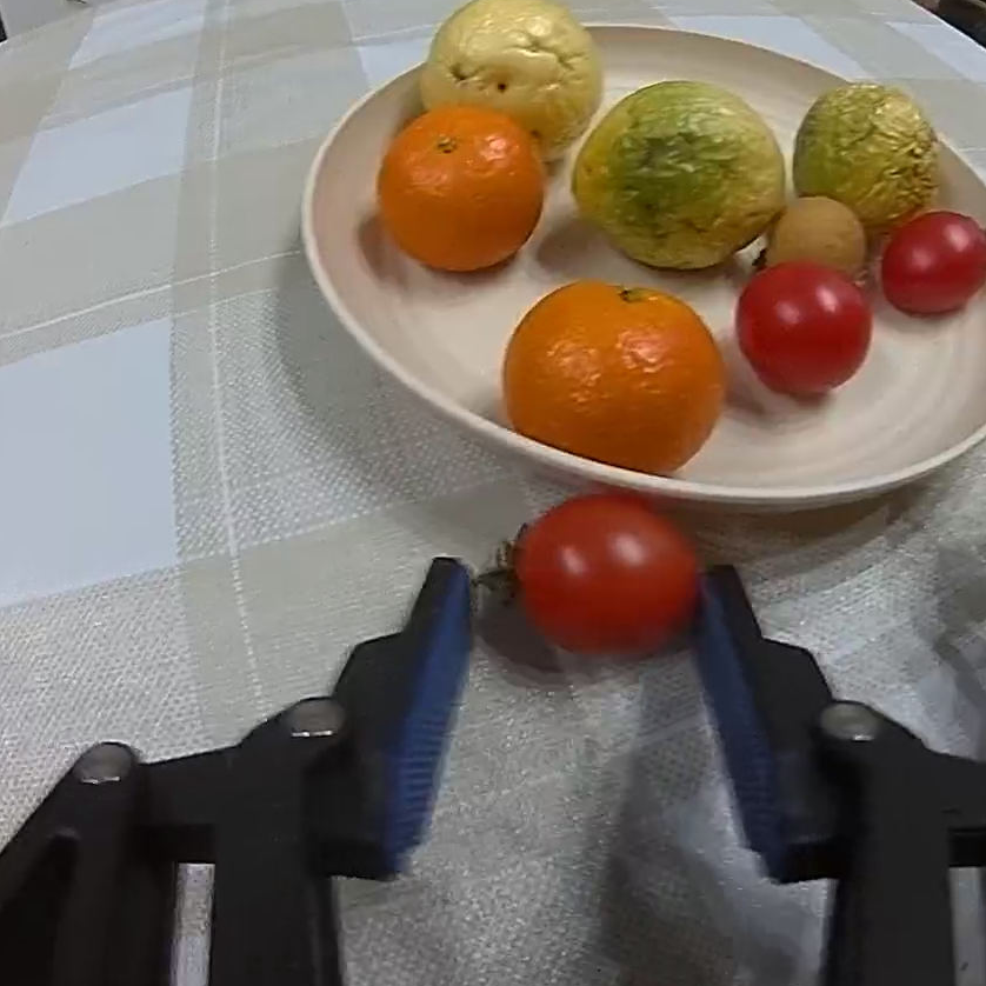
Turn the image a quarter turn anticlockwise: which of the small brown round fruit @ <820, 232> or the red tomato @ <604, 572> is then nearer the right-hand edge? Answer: The red tomato.
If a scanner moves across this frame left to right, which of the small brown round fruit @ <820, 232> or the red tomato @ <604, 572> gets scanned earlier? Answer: The red tomato.
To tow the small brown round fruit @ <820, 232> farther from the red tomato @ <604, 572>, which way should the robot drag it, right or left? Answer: Right.
